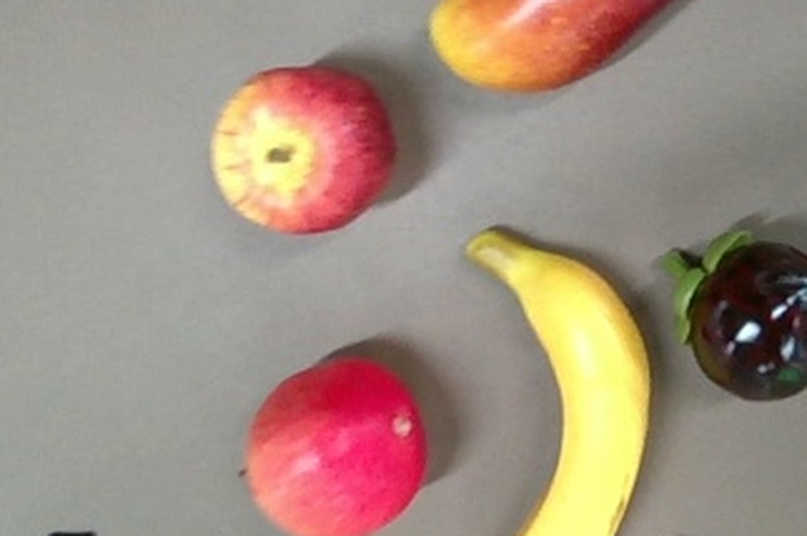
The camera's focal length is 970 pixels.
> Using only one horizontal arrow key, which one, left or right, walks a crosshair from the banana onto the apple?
Left.
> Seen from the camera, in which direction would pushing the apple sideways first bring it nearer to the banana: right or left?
Right.
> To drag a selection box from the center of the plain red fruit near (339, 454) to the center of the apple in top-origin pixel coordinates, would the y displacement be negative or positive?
Negative.
